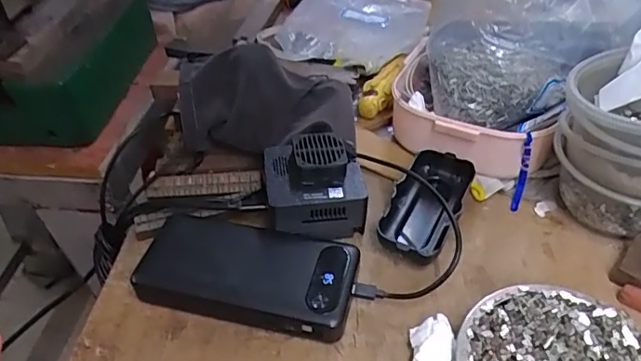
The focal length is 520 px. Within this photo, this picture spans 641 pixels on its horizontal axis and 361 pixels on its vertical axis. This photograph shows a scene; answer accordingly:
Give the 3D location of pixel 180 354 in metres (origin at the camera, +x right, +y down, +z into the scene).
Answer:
(-0.094, 0.118, 0.348)

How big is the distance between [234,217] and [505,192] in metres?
0.231

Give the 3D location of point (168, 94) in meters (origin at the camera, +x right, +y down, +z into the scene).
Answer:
(-0.166, -0.094, 0.568)

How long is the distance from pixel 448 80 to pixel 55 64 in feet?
1.396

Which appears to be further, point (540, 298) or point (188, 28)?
point (188, 28)

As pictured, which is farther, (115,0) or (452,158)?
(115,0)

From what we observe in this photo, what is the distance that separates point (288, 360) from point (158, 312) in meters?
0.103

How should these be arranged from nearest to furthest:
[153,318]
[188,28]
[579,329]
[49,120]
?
[579,329], [153,318], [49,120], [188,28]

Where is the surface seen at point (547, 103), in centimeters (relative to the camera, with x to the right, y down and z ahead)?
(19.9, -6.7, 46.1)

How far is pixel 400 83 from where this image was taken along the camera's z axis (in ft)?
1.617

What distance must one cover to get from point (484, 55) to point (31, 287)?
1362mm

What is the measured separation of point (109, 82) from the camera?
1.943ft

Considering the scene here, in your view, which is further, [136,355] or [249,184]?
[249,184]

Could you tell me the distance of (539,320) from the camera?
0.326 meters

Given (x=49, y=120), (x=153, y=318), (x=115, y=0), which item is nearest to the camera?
(x=153, y=318)

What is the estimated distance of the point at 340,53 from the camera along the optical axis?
56.6 centimetres

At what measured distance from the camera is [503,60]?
16.97 inches

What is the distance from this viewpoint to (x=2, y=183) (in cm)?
59.0

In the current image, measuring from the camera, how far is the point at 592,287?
381 mm

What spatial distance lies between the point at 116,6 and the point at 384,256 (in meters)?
0.575

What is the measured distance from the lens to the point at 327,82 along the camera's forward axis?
49.4 centimetres

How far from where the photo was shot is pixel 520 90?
0.436 meters

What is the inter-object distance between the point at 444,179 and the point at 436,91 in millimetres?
79
